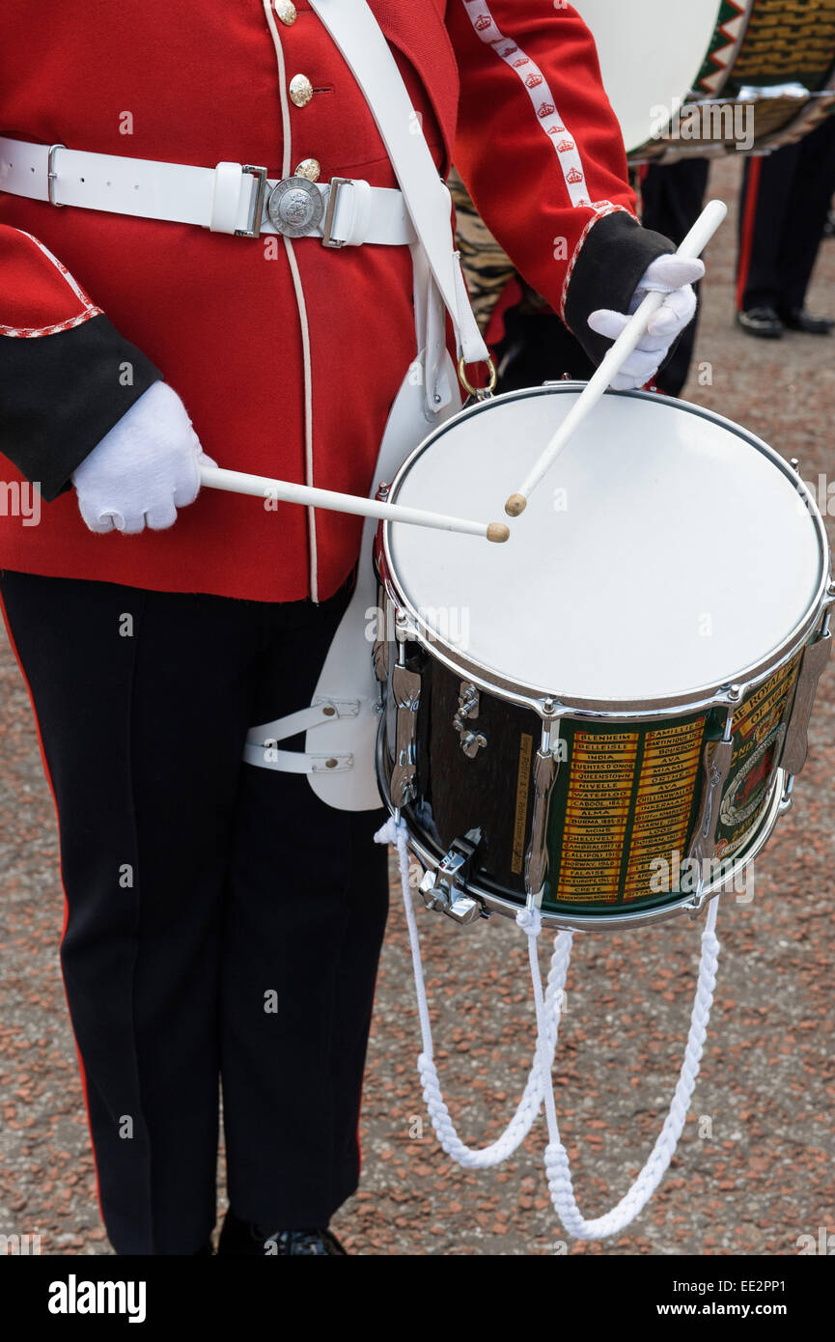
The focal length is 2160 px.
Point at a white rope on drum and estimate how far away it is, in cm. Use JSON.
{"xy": [543, 1069], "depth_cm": 193.0}
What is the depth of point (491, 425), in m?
1.945
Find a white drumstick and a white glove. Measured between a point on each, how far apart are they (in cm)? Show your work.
White drumstick: pixel (615, 358), depth ~ 184.5 cm
White glove: pixel (143, 467), depth ~ 167.0 cm
Gap across the image ~ 39.7 cm
Depth gap = 184.5 - 167.0 = 17.5 cm
Total distance = sqrt(gap across the image**2 + depth gap**2) = sqrt(39.7**2 + 17.5**2) = 43.4 cm
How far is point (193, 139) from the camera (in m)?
1.683
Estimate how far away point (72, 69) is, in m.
1.650
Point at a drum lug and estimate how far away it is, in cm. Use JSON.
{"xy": [405, 733], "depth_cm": 184.2}
